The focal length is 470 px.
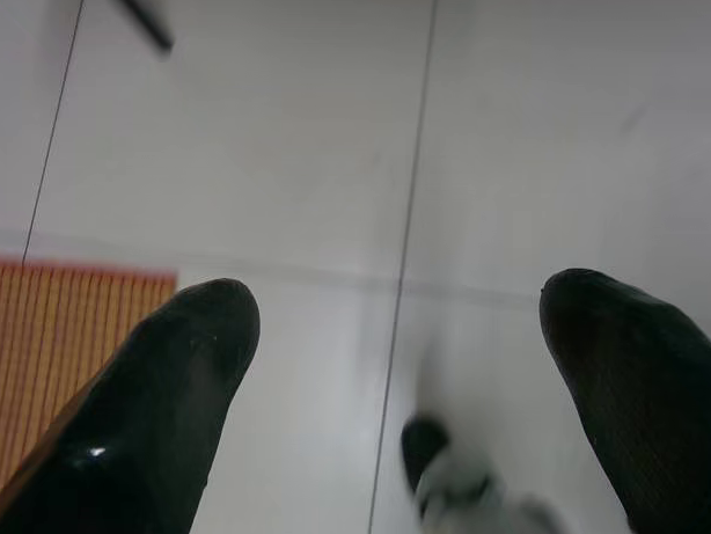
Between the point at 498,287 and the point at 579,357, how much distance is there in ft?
1.851

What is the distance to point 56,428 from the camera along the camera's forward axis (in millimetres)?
61

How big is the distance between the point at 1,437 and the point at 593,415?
0.736m

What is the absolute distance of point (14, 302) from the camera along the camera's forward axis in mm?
636

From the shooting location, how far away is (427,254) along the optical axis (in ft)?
2.096

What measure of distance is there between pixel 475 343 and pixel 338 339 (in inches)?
7.28

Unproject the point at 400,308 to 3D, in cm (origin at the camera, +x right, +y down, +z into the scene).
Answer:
(6.1, 5.7, 64.6)

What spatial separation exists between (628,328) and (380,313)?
1.888 feet

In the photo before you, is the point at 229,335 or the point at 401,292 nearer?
the point at 229,335

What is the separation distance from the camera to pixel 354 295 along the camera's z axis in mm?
651

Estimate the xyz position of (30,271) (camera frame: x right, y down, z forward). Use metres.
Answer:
(-0.448, 0.006, 0.650)

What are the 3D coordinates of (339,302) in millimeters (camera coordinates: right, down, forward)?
(-21, 49, 650)

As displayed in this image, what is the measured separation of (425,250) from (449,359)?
0.492ft

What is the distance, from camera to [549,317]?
0.099 meters

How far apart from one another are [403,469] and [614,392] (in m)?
0.572

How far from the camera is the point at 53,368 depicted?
0.619 meters

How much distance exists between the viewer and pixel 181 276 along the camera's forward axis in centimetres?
65.4

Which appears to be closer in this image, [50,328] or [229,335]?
[229,335]

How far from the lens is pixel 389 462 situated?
0.606 metres

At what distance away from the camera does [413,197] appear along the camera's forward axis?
2.178 ft

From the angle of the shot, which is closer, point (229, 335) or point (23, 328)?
point (229, 335)
